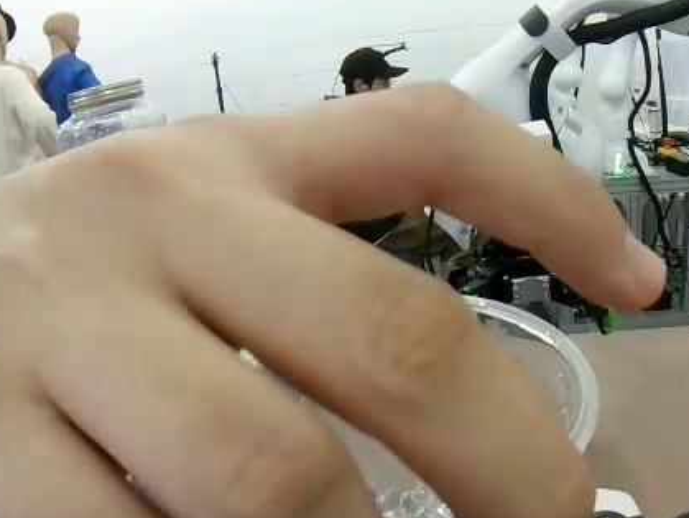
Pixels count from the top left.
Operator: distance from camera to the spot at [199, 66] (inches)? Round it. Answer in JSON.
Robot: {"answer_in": 151}
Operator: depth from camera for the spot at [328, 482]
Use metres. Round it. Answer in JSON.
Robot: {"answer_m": 0.07}
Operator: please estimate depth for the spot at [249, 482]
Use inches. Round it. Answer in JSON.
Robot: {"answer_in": 3}
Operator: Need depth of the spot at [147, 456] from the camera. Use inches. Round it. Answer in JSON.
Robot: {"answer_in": 3}
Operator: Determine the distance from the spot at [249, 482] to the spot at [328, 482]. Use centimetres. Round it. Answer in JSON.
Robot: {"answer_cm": 1}
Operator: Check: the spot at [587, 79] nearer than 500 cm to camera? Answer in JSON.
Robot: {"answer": true}
